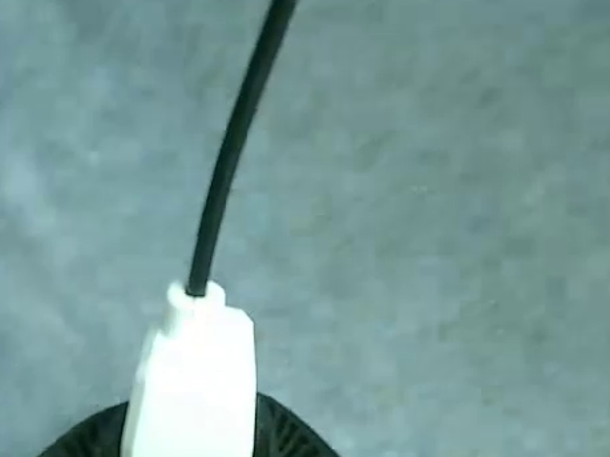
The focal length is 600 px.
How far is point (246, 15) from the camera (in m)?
0.164
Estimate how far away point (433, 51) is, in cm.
17.5
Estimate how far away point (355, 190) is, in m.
0.182
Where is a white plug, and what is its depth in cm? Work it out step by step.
Pixel: (196, 367)
Endpoints: (124, 432), (253, 448)
Apparent span = √((253 − 124)² + (448 − 432)²) = 130 px
Real span ≈ 2.4 cm
Depth = focal length × real span / apparent span = 600 × 2.4 / 130 = 11.1 cm
